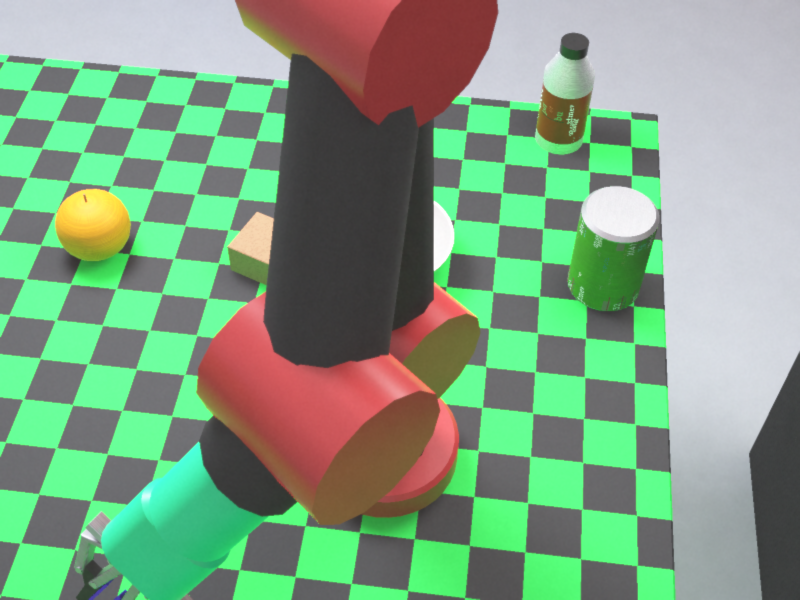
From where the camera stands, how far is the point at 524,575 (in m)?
0.922

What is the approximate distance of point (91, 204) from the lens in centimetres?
109.4

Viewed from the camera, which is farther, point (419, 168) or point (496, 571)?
point (496, 571)

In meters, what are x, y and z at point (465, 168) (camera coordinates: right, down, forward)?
(0.074, -0.148, 1.232)

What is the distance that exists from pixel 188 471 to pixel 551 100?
2.224ft

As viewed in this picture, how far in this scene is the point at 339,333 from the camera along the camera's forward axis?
0.609 metres

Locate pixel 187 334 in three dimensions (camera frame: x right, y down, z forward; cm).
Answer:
(-20.9, 3.4, 107.8)

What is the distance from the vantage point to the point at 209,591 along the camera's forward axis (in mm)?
909

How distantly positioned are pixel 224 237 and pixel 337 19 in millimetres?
629

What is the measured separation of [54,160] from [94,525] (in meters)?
0.603

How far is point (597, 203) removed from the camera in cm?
104.6

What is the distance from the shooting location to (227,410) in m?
0.637

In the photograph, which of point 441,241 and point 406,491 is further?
point 441,241

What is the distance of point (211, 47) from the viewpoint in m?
2.504

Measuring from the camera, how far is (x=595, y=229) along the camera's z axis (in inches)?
40.43

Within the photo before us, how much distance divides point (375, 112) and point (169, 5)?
217.9 centimetres

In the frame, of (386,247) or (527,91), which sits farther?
(527,91)

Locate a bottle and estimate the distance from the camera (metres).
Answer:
[565,97], 1.184 metres
